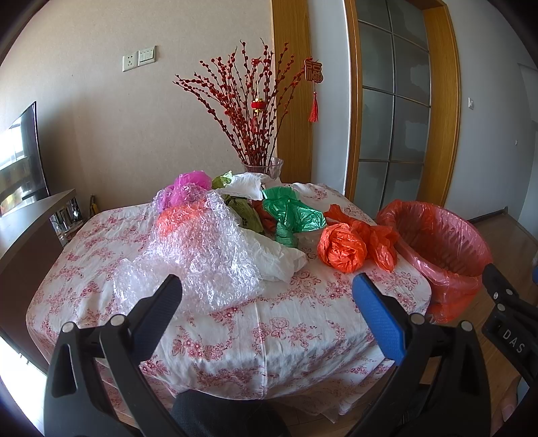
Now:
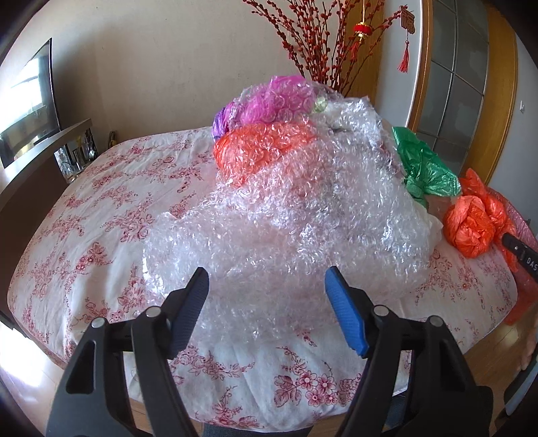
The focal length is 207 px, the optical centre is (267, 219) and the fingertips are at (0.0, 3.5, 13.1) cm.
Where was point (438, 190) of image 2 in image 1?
[307, 227]
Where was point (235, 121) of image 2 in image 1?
[166, 203]
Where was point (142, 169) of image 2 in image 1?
[117, 235]
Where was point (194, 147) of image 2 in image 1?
[150, 218]
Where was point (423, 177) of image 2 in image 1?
[294, 220]
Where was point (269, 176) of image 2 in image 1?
[172, 238]
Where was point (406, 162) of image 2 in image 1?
[273, 213]
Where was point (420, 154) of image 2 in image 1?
[286, 204]
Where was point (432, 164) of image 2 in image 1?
[301, 208]
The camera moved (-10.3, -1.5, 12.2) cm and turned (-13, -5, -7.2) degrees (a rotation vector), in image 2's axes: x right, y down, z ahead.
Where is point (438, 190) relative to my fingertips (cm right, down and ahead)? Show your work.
Same point in image 1: (307, 227)
Lens distortion: too large to triangulate
Estimated depth ≈ 17.0 cm
Right of the camera ≈ 19.0 cm
Down from the camera ≈ -3.3 cm
From the fingertips = (right, down, depth) - fingertips = (19.0, -3.3, 17.0) - (0.0, 3.5, 13.1) = (19.0, -6.8, 3.9) cm
If I closed now, would that point be between the fingertips? no
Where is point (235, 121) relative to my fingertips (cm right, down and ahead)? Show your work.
Same point in image 1: (166, 203)
Lens distortion: too large to triangulate
Estimated depth ≈ 21.6 cm
Right of the camera ≈ -3.6 cm
Down from the camera ≈ -11.2 cm
From the fingertips = (right, down, depth) - fingertips = (-3.6, -11.2, 21.6) - (0.0, 3.5, 13.1) = (-3.6, -14.7, 8.5) cm
If I closed now, would that point be between the fingertips? no
